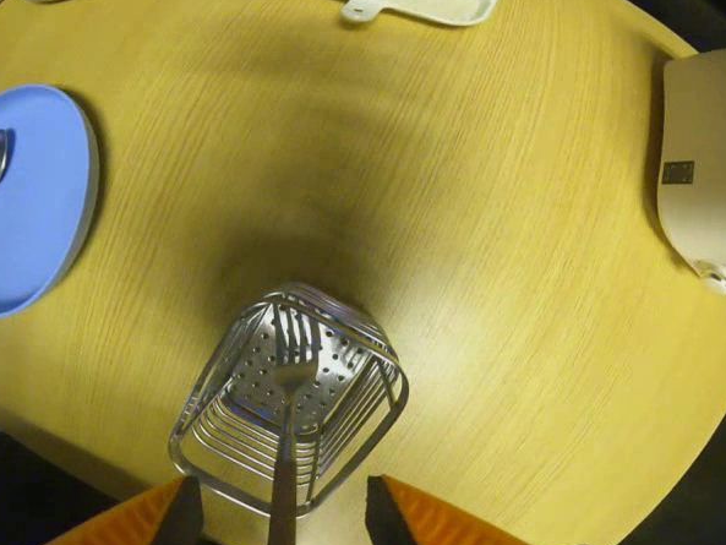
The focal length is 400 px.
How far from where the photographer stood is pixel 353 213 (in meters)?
0.24

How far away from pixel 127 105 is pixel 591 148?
1.069 ft

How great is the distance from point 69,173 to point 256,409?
233mm

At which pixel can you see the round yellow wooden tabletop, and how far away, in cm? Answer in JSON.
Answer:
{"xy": [452, 194], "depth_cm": 23.9}

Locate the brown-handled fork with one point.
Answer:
(283, 488)

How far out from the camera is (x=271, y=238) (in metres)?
0.24

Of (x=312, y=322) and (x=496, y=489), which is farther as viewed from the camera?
(x=496, y=489)

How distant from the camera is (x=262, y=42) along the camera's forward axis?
0.23 metres

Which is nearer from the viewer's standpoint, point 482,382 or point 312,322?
point 312,322

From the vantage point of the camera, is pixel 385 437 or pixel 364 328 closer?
pixel 364 328

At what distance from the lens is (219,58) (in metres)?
0.23

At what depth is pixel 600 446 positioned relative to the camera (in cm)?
25.1

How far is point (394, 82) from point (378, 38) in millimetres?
45

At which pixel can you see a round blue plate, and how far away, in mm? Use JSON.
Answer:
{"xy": [36, 230], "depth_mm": 225}

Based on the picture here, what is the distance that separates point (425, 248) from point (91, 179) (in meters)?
0.22

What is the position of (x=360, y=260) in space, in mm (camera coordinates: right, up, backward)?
(-1, 8, -239)

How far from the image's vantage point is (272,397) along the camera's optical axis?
22.6 cm

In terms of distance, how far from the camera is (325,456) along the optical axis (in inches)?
9.38

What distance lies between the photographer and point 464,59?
0.24 metres

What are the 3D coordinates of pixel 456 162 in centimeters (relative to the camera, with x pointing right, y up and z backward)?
(5.9, 7.9, -23.8)

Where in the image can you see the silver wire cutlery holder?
(333, 394)
